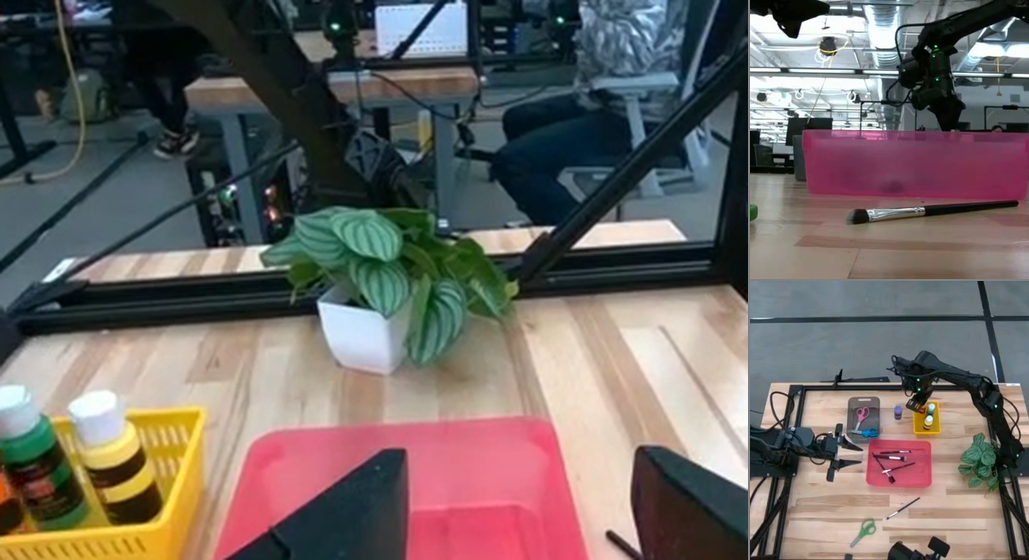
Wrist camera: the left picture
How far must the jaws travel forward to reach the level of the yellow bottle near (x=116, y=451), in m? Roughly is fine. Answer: 0.26 meters
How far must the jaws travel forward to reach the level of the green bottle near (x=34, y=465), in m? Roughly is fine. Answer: 0.26 meters
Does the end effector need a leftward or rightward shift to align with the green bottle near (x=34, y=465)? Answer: left
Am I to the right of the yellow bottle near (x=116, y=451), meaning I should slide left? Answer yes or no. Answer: yes
